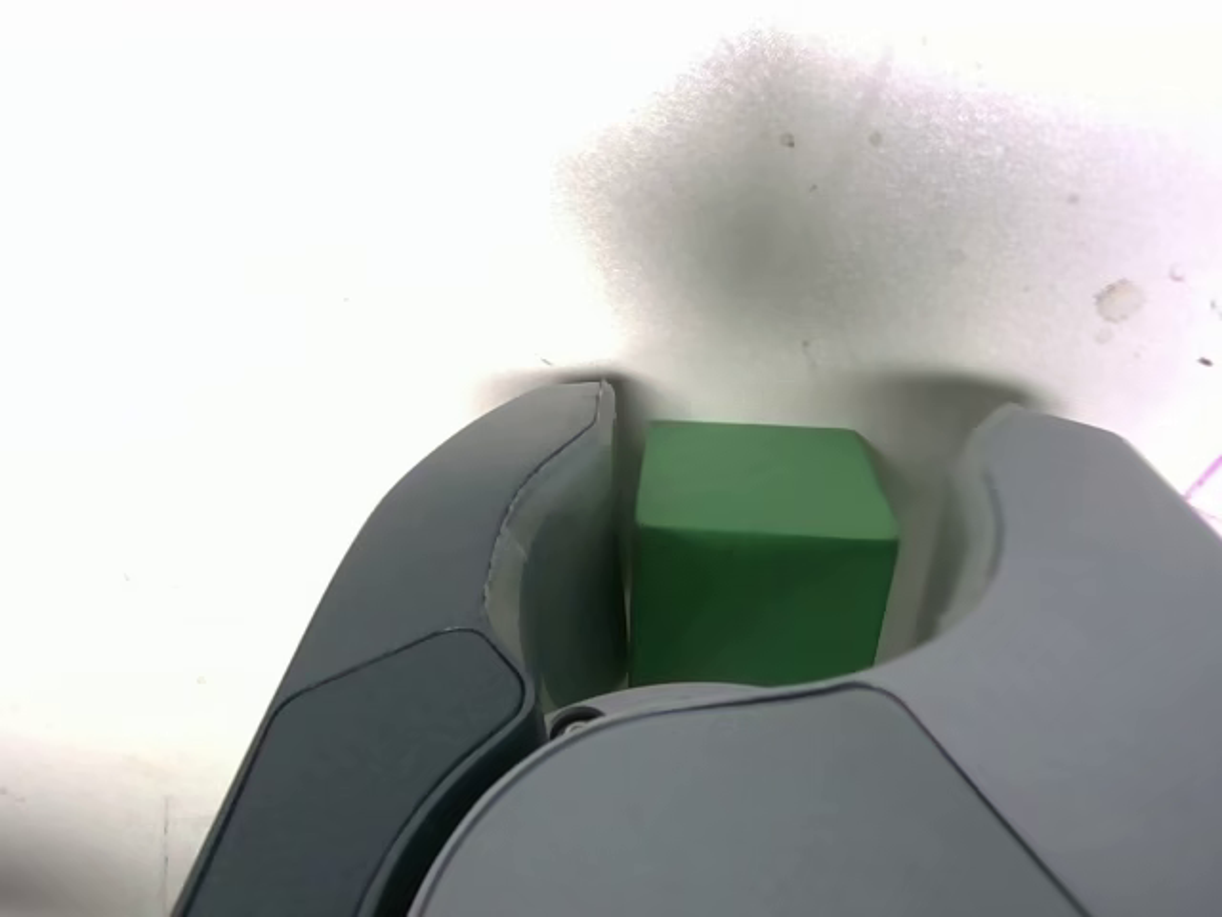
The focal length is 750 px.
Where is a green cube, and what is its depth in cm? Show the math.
Location: (762, 551)
Endpoints: (634, 552), (896, 563)
Size in pixels = √((896 − 634)² + (563 − 552)²) = 262 px
Real size ≈ 3.8 cm
Depth = focal length × real size / size in pixels = 750 × 3.8 / 262 = 10.9 cm
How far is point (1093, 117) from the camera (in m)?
0.114
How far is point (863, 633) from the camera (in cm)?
11.4
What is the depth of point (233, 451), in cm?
16.1
